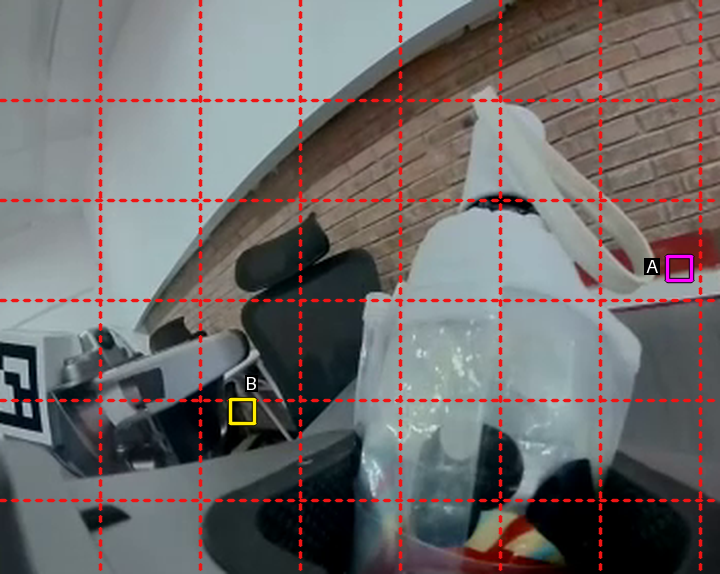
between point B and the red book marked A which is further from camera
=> Point B.
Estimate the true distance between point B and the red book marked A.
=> Roughly 79.4 in.
